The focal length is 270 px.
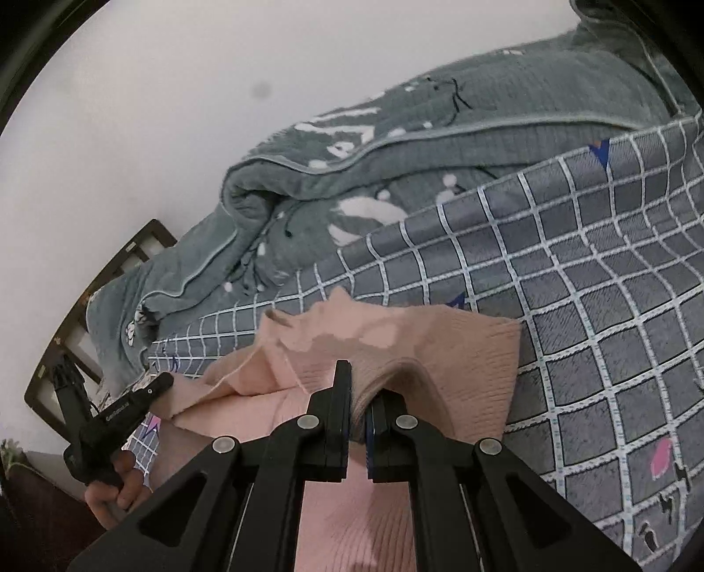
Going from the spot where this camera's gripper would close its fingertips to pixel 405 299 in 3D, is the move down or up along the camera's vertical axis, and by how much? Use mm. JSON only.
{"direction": "up", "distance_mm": 37}

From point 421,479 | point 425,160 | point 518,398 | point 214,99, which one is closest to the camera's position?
point 421,479

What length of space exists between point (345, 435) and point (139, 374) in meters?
0.862

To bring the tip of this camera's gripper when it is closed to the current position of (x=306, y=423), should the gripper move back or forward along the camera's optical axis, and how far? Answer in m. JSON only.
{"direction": "back", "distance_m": 0.052}

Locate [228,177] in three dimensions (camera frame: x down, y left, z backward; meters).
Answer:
(-0.187, 0.196, -0.349)

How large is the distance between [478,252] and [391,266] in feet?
0.306

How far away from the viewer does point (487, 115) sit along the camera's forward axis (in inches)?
8.23

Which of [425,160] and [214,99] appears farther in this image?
[214,99]

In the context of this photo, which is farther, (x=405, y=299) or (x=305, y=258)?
(x=305, y=258)

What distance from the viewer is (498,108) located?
203mm

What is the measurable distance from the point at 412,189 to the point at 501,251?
0.113 metres

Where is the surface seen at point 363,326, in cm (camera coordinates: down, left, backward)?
(2.2, -0.5, -23.4)

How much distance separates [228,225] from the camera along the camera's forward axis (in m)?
0.416

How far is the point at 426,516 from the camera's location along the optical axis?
1.72 inches

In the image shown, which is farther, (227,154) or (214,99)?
(227,154)

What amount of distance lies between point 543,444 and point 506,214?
18.6cm

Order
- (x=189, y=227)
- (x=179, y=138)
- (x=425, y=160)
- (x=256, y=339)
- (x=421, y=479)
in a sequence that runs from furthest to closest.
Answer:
(x=189, y=227) → (x=179, y=138) → (x=256, y=339) → (x=425, y=160) → (x=421, y=479)

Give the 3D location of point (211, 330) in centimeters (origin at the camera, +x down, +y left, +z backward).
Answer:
(5.0, 24.6, -41.1)

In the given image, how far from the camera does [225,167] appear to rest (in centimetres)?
72.6

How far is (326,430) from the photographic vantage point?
7.8cm

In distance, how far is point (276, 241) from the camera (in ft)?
1.157

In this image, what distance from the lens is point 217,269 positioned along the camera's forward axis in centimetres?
42.4

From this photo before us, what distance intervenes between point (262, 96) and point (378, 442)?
791 millimetres

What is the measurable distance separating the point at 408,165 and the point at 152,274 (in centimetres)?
73.0

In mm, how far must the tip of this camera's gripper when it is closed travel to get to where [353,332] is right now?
102

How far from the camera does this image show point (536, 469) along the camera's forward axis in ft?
0.343

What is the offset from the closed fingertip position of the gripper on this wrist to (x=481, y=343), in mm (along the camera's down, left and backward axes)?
(-8, -79, -33)
